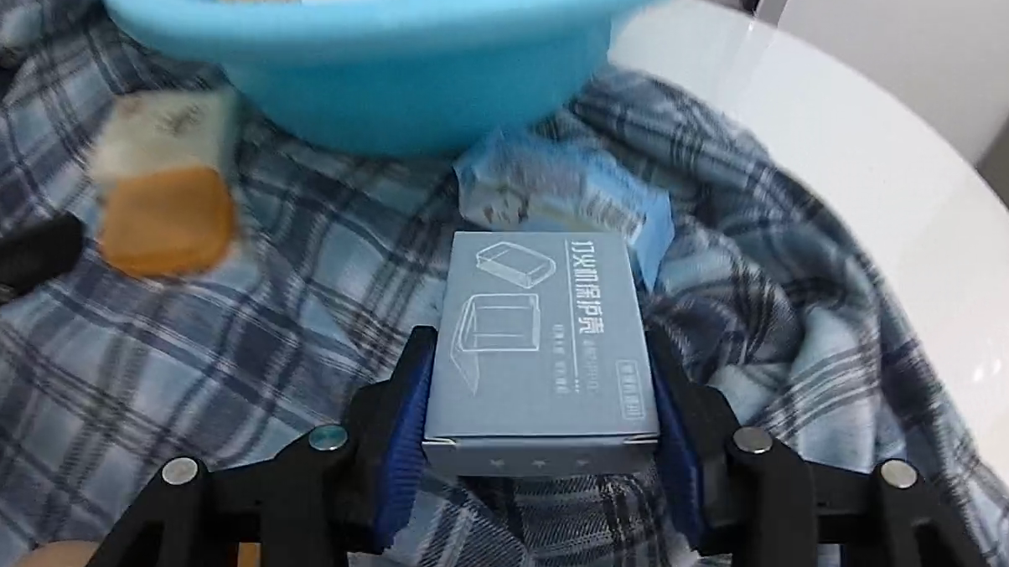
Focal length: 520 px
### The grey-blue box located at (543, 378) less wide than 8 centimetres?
Yes

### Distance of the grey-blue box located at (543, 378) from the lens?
0.106 metres

